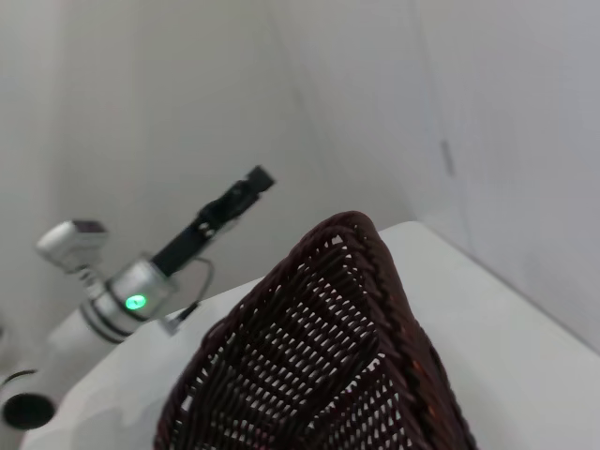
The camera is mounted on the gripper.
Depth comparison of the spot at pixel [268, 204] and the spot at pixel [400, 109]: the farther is the spot at pixel [268, 204].
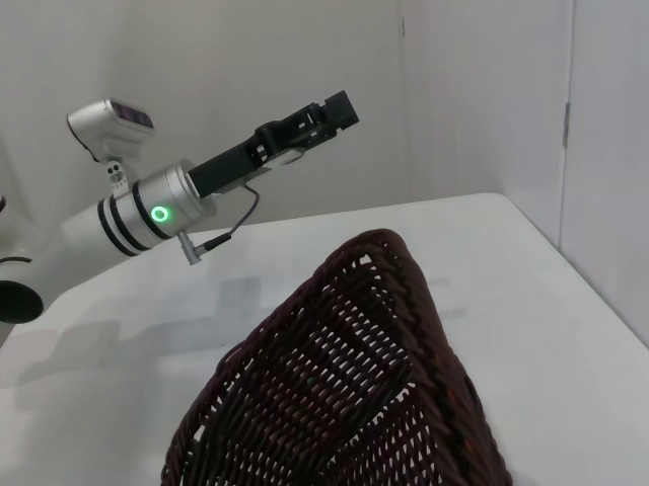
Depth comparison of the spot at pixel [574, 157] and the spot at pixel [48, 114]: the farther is the spot at pixel [48, 114].
